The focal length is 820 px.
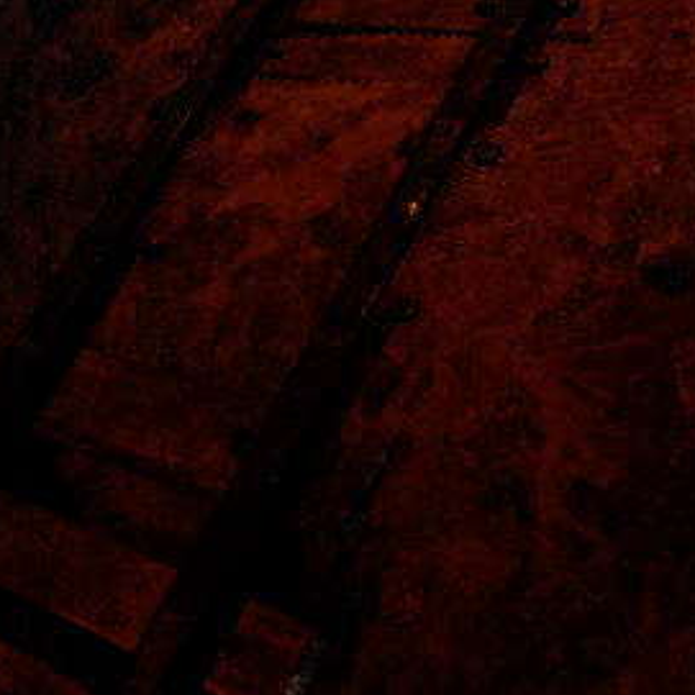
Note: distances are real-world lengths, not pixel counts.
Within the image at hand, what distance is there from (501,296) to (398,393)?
288mm

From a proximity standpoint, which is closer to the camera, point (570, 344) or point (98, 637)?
point (98, 637)

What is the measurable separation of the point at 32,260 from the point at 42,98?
2.60ft

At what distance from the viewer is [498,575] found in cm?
170

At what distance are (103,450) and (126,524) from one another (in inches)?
7.4

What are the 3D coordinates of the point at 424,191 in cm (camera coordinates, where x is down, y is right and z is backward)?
(-32, 15, -200)

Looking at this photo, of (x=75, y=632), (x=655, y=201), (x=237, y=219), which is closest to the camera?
(x=75, y=632)

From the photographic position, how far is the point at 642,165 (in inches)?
79.4

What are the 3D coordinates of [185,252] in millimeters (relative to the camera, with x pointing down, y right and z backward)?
(-229, -417, -2130)

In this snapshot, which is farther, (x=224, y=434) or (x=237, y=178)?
(x=237, y=178)

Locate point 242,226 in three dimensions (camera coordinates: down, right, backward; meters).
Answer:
(-0.28, -0.27, -2.13)

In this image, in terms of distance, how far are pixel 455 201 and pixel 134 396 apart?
845 mm

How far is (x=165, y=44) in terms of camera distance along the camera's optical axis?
8.93 feet

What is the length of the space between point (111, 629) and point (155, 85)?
170 cm

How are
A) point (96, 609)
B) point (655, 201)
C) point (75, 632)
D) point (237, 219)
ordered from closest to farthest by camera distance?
point (96, 609) < point (75, 632) < point (655, 201) < point (237, 219)

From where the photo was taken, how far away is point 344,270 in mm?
1987

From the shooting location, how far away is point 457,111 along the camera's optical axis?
2120 mm

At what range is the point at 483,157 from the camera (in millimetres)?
2092

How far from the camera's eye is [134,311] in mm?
2067

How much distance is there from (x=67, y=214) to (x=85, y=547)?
113 cm

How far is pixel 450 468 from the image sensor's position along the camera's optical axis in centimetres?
175

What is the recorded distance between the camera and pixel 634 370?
1.79 metres
